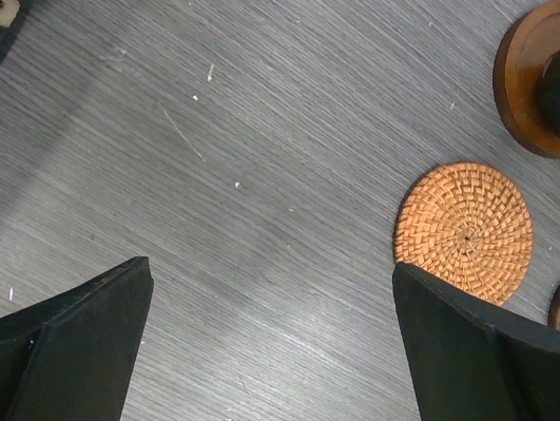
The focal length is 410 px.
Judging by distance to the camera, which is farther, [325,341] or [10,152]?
[325,341]

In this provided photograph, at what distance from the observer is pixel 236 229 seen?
0.248 metres

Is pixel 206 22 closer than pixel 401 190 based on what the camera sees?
Yes

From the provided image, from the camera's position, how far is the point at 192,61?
0.241 metres

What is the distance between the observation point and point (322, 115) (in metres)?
0.260

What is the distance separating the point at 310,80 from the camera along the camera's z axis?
257mm

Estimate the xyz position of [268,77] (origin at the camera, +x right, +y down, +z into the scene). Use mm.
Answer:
(-7, -80, 251)

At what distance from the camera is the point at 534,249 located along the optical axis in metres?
0.298

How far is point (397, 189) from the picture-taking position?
0.892 ft

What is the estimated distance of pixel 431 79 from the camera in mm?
276

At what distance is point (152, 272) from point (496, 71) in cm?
26.2

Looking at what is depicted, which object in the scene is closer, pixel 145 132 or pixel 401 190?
pixel 145 132

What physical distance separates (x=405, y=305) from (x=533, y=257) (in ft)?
0.709

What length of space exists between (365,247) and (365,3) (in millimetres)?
155

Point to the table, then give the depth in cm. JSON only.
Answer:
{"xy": [257, 126], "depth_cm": 25.0}

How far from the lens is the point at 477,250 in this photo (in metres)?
0.281

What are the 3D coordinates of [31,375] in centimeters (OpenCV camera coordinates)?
(-4.6, 3.1, 7.5)

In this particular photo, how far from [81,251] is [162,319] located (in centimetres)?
6.0
